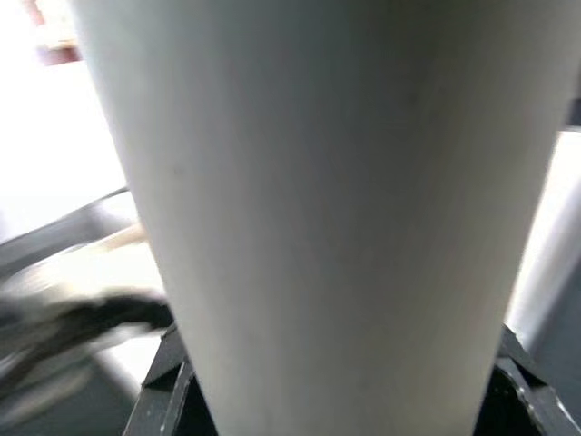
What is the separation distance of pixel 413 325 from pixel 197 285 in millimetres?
32

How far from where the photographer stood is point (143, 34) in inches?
1.61

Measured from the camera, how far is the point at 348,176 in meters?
0.04

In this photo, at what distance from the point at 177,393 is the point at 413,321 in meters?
0.04

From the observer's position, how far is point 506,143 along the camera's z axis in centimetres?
4.2

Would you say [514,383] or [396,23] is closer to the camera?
[396,23]

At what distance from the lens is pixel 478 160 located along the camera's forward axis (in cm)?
4.2

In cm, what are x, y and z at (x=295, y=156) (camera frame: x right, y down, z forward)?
(0.1, -0.7, 4.2)

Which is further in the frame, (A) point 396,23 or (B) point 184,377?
(B) point 184,377

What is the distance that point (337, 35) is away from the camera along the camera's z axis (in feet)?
0.12

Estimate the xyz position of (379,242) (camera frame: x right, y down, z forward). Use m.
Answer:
(0.011, 0.003, 0.045)

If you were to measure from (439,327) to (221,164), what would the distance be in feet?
0.12

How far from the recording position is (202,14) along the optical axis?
0.04m

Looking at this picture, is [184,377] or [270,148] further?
[184,377]

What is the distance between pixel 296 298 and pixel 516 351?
4.6cm

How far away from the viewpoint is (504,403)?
6.4 centimetres

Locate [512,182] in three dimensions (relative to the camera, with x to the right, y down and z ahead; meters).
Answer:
(0.027, -0.004, 0.045)

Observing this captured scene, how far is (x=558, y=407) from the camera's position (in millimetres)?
61

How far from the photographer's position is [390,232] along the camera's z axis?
1.76 inches

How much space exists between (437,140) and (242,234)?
0.085 ft
